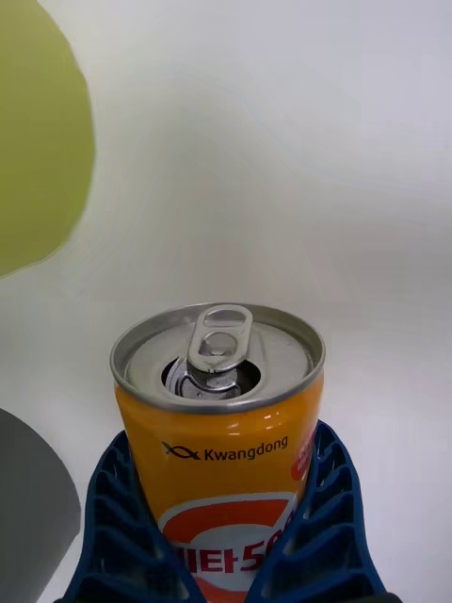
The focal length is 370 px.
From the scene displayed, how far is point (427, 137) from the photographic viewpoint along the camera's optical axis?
6.04 inches

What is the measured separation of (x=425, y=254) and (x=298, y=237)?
0.06 m

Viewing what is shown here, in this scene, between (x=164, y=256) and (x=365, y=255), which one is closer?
(x=365, y=255)

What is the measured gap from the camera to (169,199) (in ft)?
0.64

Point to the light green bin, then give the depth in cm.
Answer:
(38, 141), 20.2 cm

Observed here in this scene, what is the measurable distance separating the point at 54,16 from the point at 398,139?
177 millimetres

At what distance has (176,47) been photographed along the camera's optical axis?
171mm

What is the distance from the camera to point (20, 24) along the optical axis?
18.4 centimetres

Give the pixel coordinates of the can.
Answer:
[221,443]

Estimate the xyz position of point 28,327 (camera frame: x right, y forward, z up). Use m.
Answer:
(-0.132, 0.248, -0.017)

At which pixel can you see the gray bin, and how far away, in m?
(28,508), 0.246 m

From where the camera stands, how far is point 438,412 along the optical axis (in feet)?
0.61

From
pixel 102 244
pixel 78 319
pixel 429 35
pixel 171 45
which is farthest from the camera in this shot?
pixel 78 319

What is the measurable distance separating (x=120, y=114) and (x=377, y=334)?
0.561 ft

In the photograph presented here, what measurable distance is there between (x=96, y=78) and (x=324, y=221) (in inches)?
5.34

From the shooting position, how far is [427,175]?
0.16m

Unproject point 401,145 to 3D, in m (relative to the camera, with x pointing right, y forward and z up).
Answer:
(0.076, 0.157, 0.067)

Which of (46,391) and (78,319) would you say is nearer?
(78,319)

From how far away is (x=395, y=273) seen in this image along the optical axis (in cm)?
17.3

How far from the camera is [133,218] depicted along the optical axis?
7.97 inches
